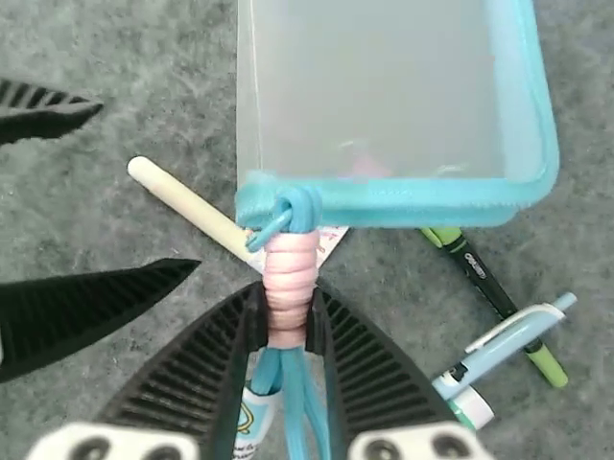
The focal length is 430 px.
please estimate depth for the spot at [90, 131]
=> 8.4 in.
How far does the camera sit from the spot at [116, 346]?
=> 8.6 in.
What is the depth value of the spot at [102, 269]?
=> 8.5 in.
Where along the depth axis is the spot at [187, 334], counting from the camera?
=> 4.2 in.
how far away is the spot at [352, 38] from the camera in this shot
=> 8.8 in.
